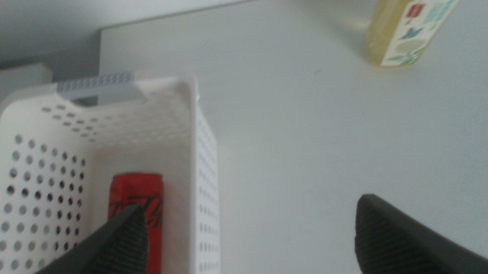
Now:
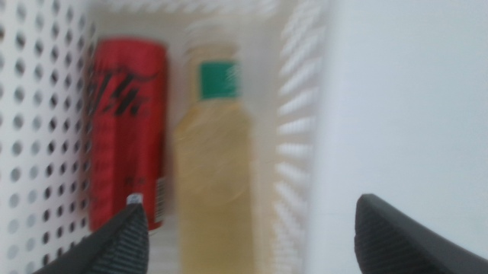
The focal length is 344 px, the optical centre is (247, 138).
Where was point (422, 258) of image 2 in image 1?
on the gripper
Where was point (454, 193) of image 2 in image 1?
hidden
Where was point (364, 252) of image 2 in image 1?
on the gripper
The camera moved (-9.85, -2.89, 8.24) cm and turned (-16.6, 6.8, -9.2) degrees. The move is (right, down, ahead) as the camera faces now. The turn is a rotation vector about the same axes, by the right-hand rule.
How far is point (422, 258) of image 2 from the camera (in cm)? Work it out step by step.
Match in image 1: it moves with the camera, so can't triangulate
Estimated depth ≈ 8.0 cm
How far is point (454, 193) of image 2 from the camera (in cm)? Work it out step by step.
Match in image 1: hidden, so can't triangulate
Estimated depth ≈ 29.7 cm
